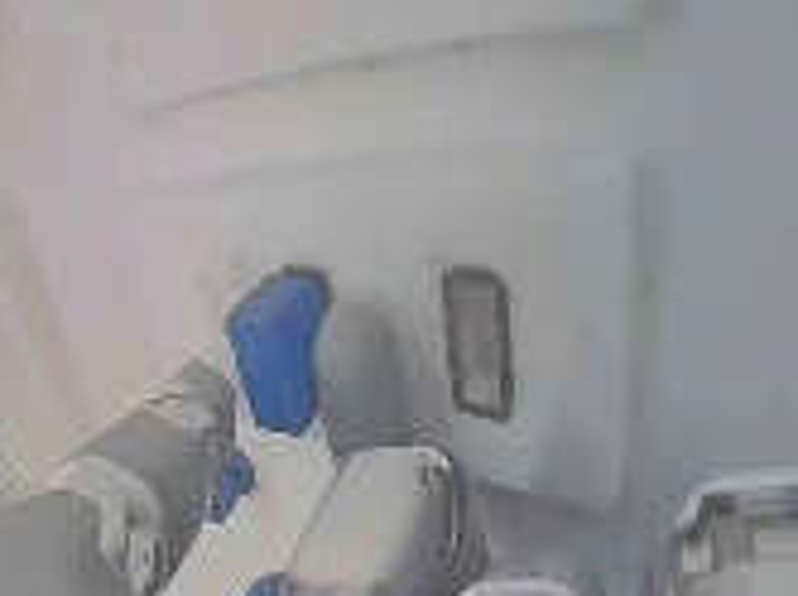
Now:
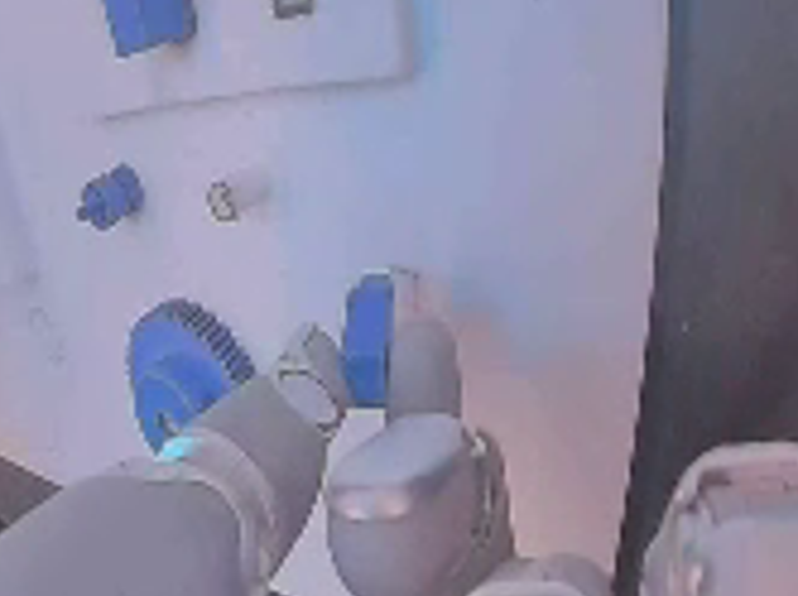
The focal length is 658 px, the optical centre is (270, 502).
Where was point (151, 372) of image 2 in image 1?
out of view
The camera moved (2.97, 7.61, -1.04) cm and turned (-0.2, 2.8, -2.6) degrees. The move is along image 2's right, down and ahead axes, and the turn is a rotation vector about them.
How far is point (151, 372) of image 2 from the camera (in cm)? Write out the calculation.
In image 1: out of view, so can't triangulate
Depth by eye ≈ 22.5 cm
